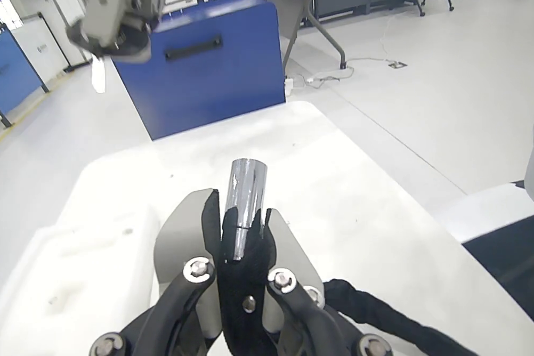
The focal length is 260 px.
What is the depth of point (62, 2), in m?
4.369
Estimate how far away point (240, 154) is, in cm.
53.0
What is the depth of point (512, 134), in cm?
130.7
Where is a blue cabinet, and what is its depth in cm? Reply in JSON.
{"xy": [204, 64], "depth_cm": 60.6}
